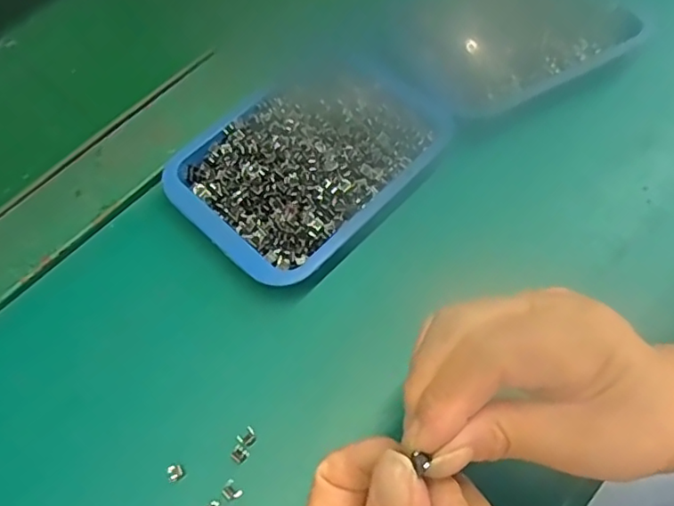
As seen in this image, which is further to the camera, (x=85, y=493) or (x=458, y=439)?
(x=85, y=493)

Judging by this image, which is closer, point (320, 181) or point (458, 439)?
point (458, 439)

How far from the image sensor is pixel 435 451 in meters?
0.191

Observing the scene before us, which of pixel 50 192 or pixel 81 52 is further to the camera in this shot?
pixel 81 52

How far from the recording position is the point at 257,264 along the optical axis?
0.321 metres

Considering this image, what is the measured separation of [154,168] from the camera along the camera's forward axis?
1.227 feet

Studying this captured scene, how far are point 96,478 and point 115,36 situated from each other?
315mm

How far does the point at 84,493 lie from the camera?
29.1 cm

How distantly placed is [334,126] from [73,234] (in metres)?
0.172

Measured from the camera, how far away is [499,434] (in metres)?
0.196

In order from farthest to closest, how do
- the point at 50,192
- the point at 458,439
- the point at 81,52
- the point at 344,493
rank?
the point at 81,52, the point at 50,192, the point at 344,493, the point at 458,439

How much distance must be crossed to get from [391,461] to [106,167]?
0.899ft

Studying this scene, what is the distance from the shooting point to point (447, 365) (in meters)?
0.193

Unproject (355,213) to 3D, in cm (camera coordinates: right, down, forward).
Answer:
(1.1, -2.3, 33.2)

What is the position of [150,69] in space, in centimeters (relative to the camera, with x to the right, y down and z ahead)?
(-13.4, -13.2, 41.7)

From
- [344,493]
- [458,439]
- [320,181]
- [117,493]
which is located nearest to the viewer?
[458,439]

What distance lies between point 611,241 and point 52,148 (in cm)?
36.3

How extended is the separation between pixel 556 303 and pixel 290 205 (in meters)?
0.169

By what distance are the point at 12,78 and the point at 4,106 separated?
0.076 feet

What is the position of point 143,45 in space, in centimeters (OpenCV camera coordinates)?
(-14.4, -15.4, 43.2)

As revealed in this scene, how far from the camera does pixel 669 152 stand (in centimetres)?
36.4

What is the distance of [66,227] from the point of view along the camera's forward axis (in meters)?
0.356

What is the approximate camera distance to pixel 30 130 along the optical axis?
40.3cm
